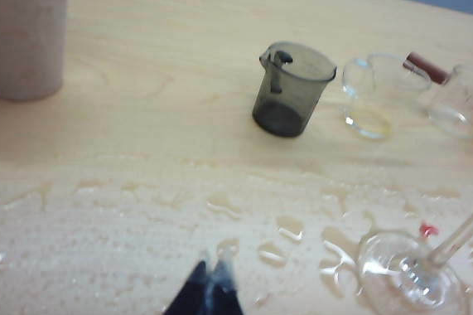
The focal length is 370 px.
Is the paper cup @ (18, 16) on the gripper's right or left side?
I'd say left.
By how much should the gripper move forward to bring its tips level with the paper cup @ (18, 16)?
Still 6.5 in.
